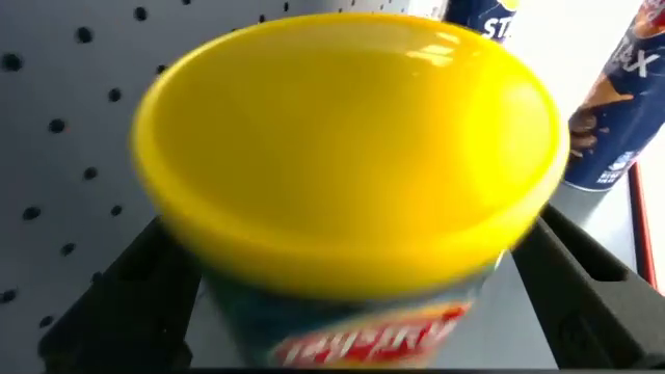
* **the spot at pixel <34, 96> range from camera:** 0.118 metres
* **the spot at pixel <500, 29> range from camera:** 0.268 metres
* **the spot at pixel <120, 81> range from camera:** 0.140 metres
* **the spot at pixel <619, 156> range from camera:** 0.287 metres
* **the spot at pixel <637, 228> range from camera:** 0.284 metres
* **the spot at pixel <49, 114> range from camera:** 0.123 metres
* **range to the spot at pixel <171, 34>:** 0.155 metres
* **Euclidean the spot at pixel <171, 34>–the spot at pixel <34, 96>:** 0.062 metres
